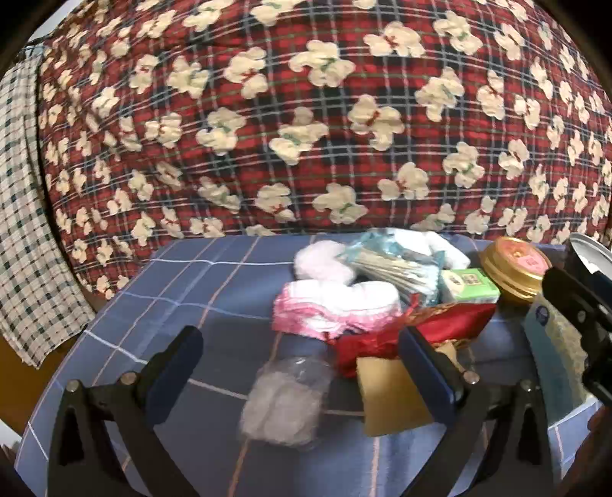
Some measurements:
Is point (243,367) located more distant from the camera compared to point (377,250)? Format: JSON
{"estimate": false}

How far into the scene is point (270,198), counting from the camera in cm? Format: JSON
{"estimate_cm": 34.5}

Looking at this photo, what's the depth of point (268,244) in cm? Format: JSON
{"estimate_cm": 36.4}

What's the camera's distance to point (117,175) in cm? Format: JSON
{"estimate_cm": 37.9}

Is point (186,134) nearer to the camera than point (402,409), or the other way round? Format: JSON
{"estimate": "point (402,409)"}

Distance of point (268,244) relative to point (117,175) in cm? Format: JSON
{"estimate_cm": 39.6}

